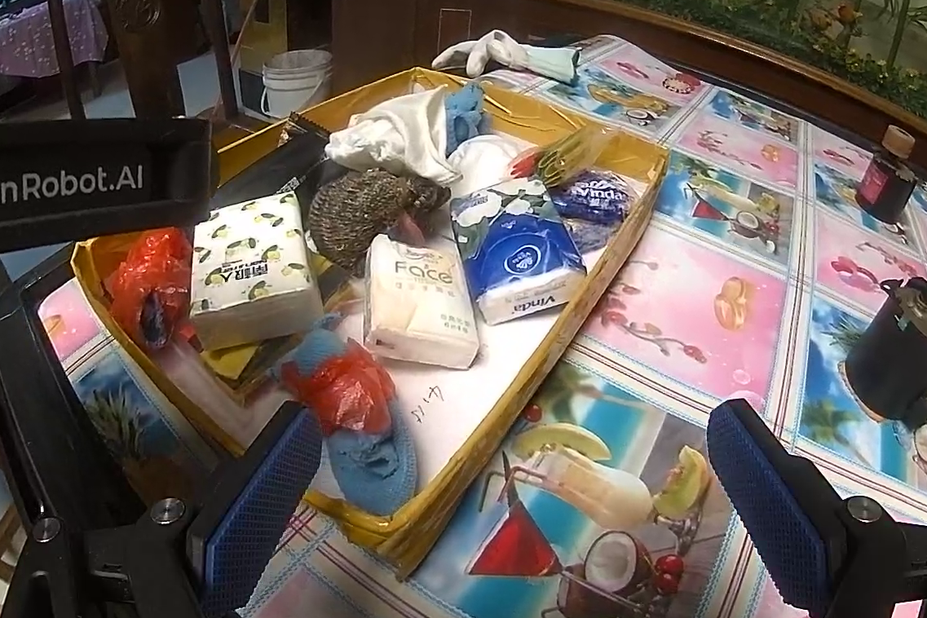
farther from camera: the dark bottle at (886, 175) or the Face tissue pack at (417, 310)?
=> dark bottle
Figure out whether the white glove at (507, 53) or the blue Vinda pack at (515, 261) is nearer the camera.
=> blue Vinda pack
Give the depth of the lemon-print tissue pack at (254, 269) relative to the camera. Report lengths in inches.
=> 8
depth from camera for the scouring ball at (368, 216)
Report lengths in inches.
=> 10
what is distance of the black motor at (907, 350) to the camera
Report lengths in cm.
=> 21
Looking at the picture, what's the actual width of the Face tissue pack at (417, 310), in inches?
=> 2
